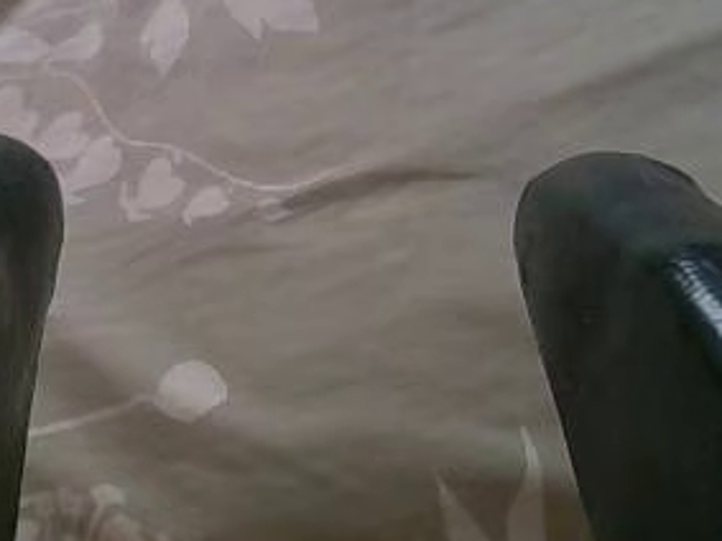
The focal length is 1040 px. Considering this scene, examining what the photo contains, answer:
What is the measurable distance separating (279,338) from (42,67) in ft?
0.506

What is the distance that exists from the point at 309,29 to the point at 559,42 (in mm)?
87

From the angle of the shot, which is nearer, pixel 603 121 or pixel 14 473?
pixel 14 473

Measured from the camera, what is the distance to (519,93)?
33.6cm

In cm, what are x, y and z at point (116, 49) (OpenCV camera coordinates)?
(-9.4, -8.4, 37.8)

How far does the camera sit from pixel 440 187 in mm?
327

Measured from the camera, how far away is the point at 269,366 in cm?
31.4

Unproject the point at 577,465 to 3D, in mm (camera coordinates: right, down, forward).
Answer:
(19, 18, 100)

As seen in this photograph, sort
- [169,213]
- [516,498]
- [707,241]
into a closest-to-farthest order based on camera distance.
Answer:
[707,241] → [516,498] → [169,213]

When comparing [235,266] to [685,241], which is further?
[235,266]

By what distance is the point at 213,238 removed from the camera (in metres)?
0.335

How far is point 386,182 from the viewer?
13.06 inches

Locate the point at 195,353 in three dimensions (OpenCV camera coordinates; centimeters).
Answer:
(-5.2, 2.6, 32.0)

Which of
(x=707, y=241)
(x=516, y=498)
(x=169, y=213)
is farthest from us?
(x=169, y=213)

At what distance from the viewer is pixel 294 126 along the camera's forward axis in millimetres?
347

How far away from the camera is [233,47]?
36.6 centimetres

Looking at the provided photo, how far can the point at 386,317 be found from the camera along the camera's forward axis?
31.3 cm

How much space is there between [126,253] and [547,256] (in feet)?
0.841

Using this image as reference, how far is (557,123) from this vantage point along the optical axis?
0.328 m

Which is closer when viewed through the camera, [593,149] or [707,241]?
[707,241]

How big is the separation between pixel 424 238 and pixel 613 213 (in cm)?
23.3

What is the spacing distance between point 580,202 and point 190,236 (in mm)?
256

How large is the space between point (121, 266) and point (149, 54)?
0.286 feet
